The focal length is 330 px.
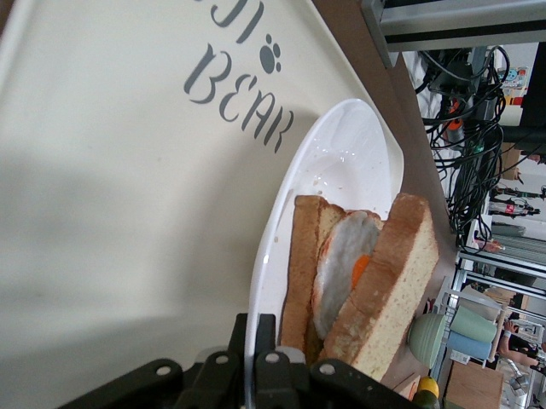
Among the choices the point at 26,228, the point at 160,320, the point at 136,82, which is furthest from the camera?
the point at 160,320

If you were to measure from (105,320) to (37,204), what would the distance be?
55 millimetres

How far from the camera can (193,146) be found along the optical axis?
154 millimetres

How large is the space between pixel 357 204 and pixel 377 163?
0.118 ft

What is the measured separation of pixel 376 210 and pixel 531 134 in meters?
0.703

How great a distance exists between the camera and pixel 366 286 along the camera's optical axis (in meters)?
0.178

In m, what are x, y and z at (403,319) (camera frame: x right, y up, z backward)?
(0.076, -0.066, -0.196)

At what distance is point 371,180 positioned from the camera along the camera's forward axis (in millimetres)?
266

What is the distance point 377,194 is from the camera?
0.276 m

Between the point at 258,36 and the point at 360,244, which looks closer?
the point at 258,36

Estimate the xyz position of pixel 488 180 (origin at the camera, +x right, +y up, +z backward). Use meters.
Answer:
(0.633, 0.084, -0.976)

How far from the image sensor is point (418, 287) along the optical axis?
0.200m

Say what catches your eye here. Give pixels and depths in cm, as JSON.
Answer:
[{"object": "egg slice", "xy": [345, 268], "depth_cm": 19.4}]

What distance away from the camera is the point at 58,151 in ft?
0.359

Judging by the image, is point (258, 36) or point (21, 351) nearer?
point (21, 351)

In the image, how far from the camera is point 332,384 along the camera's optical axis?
101mm

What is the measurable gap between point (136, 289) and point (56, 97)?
81 mm

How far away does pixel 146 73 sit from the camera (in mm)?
129
